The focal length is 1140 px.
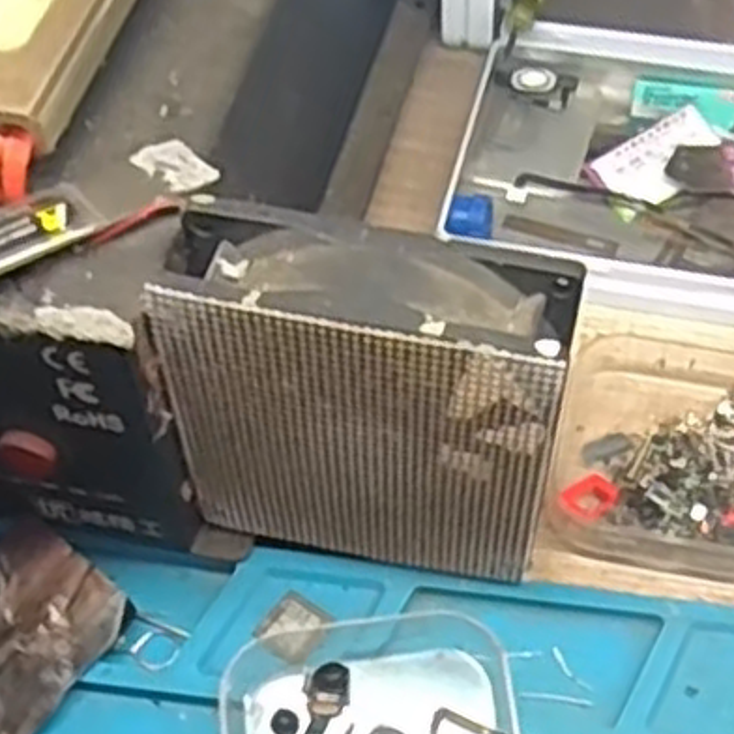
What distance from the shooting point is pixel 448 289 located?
22.2cm

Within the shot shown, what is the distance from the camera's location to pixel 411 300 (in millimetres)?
217

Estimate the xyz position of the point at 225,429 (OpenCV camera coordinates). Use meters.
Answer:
(-0.030, 0.014, 0.247)

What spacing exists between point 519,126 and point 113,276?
19.2cm

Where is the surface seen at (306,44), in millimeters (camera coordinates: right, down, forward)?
(-15, -81, 310)

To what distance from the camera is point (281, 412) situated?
237mm

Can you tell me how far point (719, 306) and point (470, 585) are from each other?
0.118 metres

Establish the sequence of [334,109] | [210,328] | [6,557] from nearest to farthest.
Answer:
[210,328]
[6,557]
[334,109]

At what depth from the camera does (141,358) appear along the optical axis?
0.748 feet

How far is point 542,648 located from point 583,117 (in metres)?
0.192

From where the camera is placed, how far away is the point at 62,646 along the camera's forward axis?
0.262m

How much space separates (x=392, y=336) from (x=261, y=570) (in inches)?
3.44

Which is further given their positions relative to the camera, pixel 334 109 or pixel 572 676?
pixel 334 109

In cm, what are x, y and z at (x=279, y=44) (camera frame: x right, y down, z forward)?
(-2.0, -7.5, 28.6)

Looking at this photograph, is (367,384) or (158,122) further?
(158,122)

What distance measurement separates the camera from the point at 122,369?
0.224 meters

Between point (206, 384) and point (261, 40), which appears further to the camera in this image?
point (261, 40)

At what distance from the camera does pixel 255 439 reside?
0.813 feet

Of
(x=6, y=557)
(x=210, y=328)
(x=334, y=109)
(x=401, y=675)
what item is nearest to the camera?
(x=210, y=328)

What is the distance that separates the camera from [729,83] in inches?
14.88

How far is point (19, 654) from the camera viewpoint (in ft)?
0.860

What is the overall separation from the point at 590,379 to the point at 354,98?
120 mm

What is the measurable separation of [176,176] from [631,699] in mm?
149
